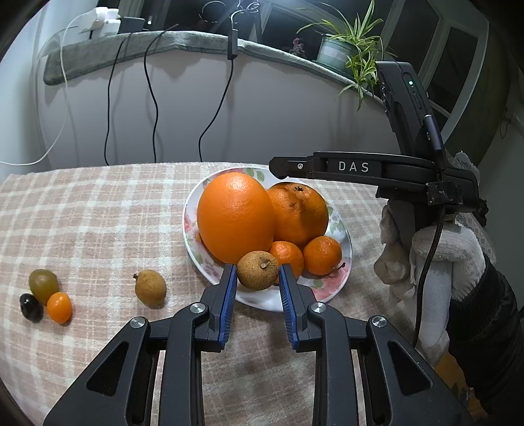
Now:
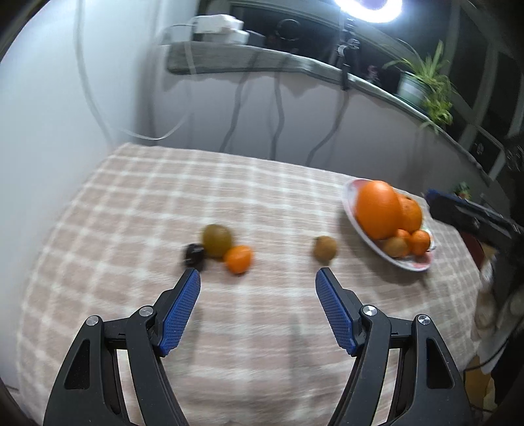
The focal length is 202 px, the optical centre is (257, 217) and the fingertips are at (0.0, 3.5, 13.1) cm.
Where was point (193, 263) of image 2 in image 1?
[26, 315]
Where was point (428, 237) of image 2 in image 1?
[335, 246]
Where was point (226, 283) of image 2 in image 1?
[56, 333]
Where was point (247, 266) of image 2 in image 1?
[70, 314]
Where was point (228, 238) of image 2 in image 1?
[50, 284]
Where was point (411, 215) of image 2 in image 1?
[301, 216]
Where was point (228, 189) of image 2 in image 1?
[67, 216]
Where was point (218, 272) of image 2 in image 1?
[50, 321]
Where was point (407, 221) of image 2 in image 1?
[293, 226]
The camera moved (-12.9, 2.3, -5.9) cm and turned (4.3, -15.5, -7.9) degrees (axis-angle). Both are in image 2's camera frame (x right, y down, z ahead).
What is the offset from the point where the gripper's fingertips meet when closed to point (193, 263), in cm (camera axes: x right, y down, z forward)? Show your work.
Same point in image 1: (26, 315)
Lens distortion: too large to triangulate
Estimated depth ≈ 16.9 cm
Right of the camera ≈ -5.7 cm
Down from the camera ≈ 4.1 cm
From the fingertips = (right, down, depth) - fingertips = (-5.7, 4.1, 16.9) - (0.0, 3.5, 13.1) = (-5.7, 0.6, 3.8) cm
Between the fingers? no
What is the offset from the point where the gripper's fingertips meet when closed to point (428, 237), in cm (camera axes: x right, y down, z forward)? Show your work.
Same point in image 1: (335, 246)
Lens distortion: too large to triangulate
Estimated depth ≈ 20.4 cm
Right of the camera ≈ 23.7 cm
Down from the camera ≈ 2.7 cm
From the fingertips = (right, down, depth) - fingertips = (23.7, 2.7, 20.4) - (0.0, 3.5, 13.1) = (23.7, -0.8, 7.3) cm
Between the fingers? no
